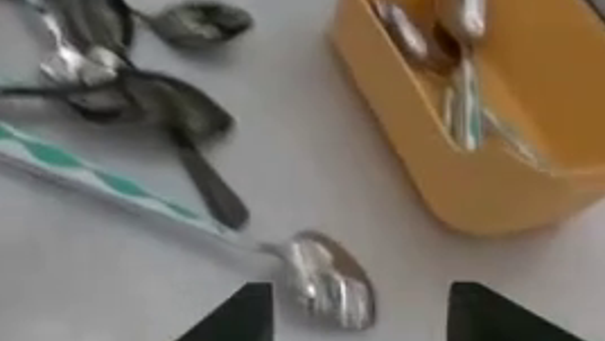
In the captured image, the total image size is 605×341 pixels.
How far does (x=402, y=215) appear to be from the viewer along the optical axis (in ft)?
1.300

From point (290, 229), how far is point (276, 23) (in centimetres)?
15.6

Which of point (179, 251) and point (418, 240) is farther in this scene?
point (418, 240)

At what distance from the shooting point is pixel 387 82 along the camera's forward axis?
0.422m

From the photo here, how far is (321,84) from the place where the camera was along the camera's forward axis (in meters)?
0.441

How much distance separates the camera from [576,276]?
1.367 ft

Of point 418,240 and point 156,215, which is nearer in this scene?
point 156,215

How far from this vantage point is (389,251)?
0.376 meters

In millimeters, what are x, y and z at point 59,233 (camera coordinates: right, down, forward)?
(-105, 27, 312)

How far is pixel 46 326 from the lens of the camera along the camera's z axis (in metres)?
0.285

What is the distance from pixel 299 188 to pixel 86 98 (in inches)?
4.55

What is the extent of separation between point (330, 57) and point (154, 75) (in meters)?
0.130

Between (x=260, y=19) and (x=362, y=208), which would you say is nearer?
(x=362, y=208)

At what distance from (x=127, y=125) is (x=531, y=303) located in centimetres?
23.0

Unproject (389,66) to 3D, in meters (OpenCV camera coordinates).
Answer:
(0.049, -0.059, 0.416)

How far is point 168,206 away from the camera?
0.336 metres

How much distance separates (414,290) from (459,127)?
11.2cm

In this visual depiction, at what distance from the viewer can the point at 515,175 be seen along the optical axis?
356mm

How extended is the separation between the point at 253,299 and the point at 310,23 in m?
0.393

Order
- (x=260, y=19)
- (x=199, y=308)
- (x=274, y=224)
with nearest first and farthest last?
(x=199, y=308)
(x=274, y=224)
(x=260, y=19)

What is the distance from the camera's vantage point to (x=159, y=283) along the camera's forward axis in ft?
1.034

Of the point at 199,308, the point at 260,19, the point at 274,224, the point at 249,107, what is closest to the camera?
the point at 199,308

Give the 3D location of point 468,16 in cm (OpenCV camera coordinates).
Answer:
(10.7, -9.9, 47.6)
